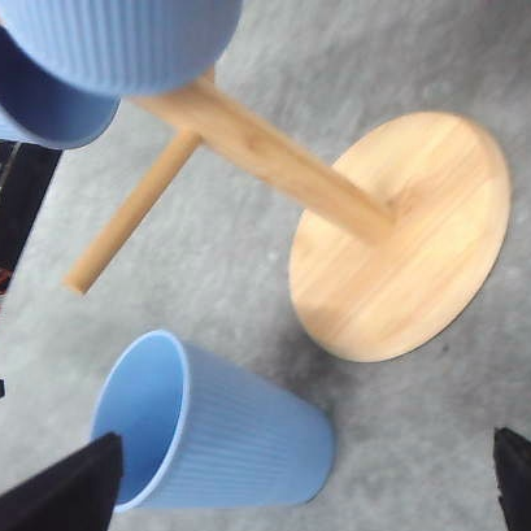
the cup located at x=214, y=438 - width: 7.1 centimeters
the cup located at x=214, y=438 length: 12.0 centimeters
